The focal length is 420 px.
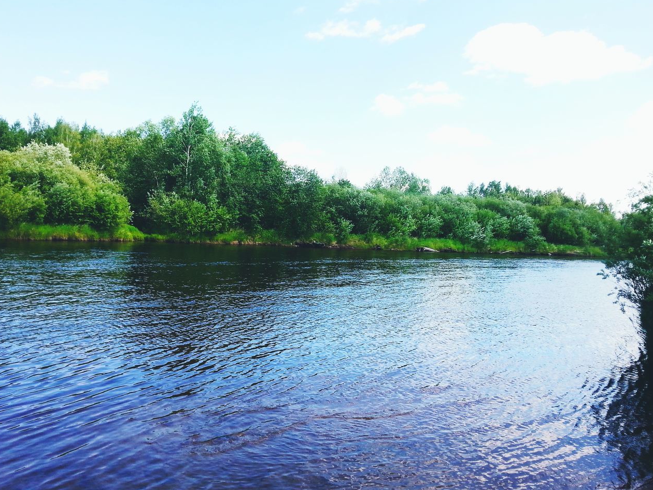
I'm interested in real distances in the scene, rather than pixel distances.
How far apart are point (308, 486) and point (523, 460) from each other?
4.90 meters

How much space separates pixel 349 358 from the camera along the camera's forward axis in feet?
50.8

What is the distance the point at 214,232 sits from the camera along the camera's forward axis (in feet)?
252

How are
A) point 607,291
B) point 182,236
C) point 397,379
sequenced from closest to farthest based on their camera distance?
point 397,379, point 607,291, point 182,236

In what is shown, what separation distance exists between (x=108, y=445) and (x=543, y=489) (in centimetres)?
883

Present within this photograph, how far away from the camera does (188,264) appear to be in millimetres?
40972

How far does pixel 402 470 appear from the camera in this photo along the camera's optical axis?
28.0 ft

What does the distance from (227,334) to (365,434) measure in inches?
370

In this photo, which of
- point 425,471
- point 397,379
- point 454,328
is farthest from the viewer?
point 454,328

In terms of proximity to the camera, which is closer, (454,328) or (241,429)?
(241,429)

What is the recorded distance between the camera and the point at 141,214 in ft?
242

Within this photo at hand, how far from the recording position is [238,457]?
8.58m

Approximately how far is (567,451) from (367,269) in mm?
36825

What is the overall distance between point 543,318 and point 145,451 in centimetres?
2362

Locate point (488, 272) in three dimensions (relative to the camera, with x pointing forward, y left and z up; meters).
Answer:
(49.96, -19.39, -3.30)

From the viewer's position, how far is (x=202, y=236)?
247 ft

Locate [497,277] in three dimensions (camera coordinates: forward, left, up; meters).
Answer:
(45.62, -18.72, -3.53)

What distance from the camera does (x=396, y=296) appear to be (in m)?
29.7

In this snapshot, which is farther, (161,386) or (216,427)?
(161,386)

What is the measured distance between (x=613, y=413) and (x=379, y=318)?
1199 centimetres

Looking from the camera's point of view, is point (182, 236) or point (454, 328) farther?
point (182, 236)

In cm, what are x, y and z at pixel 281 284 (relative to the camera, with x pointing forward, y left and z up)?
(3198, 348, -307)

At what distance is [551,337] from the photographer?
68.3 ft
